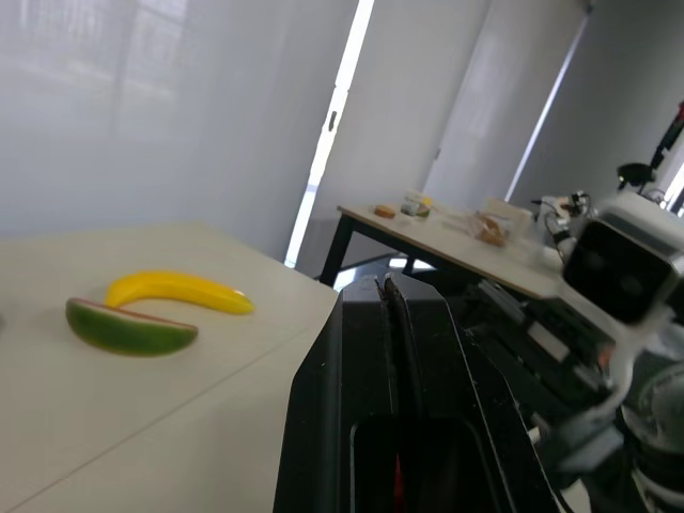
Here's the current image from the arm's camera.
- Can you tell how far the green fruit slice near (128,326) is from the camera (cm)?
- 42.6 cm or so.
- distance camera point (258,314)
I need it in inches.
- Depth: 23.4 in.
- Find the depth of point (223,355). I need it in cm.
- The depth is 48.2 cm.
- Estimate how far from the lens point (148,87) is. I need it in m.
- 0.775 m, roughly.
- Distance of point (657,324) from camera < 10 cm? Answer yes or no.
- No.
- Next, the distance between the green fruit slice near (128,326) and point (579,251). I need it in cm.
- 41.1 cm or so.
